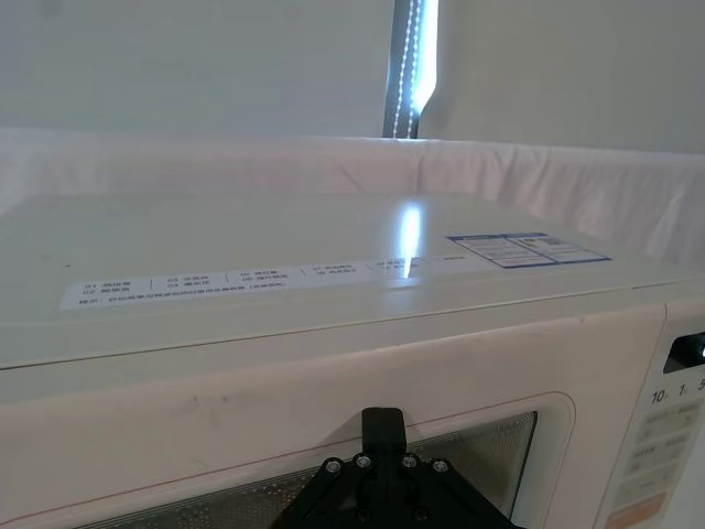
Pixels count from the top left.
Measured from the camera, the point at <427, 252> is 28.1 centimetres away.
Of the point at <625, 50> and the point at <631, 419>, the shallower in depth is the point at <631, 419>.
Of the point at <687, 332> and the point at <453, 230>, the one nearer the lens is the point at <687, 332>.
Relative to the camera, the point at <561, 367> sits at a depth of 20.8 centimetres.
